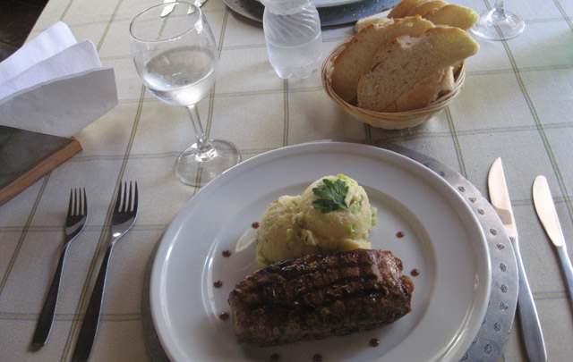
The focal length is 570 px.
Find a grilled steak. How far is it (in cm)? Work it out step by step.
Position in the image: (320, 298)
Edges: (234, 312), (411, 280)
Apparent size = sqrt((411 - 234)^2 + (312 - 280)^2) = 180 px
True size ≈ 14.3 cm
Distance = focal length * true size / apparent size = 570 * 14.3 / 180 = 45.3 cm
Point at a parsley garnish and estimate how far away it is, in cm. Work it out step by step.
Position in the image: (330, 196)
Edges: (314, 207), (346, 184)
Apparent size = sqrt((346 - 314)^2 + (207 - 184)^2) = 39 px
True size ≈ 3.4 cm
Distance = focal length * true size / apparent size = 570 * 3.4 / 39 = 49.7 cm
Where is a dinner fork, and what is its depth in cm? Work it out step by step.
Position in the image: (70, 235)
Edges: (38, 346), (82, 189)
Apparent size = sqrt((82 - 38)^2 + (346 - 189)^2) = 163 px
True size ≈ 16.6 cm
Distance = focal length * true size / apparent size = 570 * 16.6 / 163 = 58.0 cm
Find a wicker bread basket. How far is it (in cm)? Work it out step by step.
Position in the image: (386, 115)
Edges: (325, 88), (441, 110)
Apparent size = sqrt((441 - 325)^2 + (110 - 88)^2) = 118 px
True size ≈ 12.1 cm
Distance = focal length * true size / apparent size = 570 * 12.1 / 118 = 58.4 cm
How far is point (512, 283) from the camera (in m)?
0.481
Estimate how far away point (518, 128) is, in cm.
61.4
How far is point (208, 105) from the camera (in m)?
0.696
